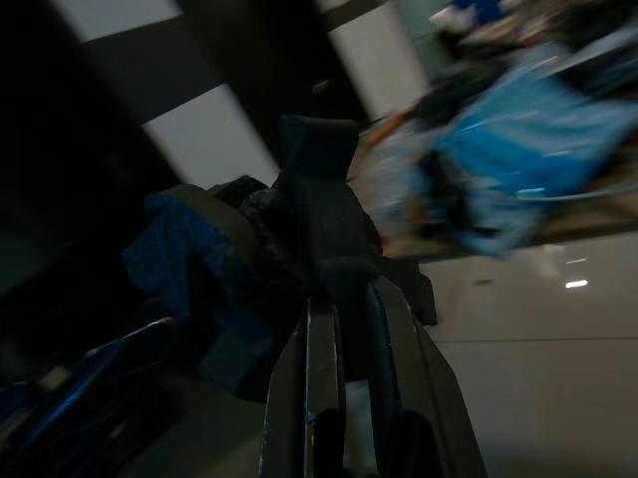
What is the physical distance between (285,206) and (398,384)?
0.243 ft

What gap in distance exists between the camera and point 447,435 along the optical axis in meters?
0.064

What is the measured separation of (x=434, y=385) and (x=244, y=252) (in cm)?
6.5

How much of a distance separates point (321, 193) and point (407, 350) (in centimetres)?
6.8

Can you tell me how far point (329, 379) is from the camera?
7.3cm

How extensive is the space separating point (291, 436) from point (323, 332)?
0.96 inches

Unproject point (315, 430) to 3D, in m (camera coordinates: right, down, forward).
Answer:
(0.000, 0.032, 0.065)

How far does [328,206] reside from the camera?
12.9 cm

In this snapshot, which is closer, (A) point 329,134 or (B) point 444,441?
(B) point 444,441

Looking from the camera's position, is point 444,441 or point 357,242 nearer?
point 444,441

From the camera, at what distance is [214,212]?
11.8cm

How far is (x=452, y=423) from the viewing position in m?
0.067

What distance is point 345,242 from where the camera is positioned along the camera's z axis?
117mm

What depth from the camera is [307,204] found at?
0.128 metres

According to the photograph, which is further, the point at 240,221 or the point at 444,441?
the point at 240,221

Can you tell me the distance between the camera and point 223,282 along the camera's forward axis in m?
0.123

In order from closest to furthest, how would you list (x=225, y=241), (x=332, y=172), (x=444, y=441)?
(x=444, y=441) → (x=225, y=241) → (x=332, y=172)

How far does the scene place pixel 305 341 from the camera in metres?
0.085

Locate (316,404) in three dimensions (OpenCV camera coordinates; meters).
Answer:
(0.000, 0.029, 0.068)

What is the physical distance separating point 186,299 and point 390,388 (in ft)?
0.248

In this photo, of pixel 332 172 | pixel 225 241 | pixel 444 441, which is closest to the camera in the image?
pixel 444 441

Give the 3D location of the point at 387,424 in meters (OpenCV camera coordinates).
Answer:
(0.012, 0.032, 0.068)

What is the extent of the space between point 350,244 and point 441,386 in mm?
52
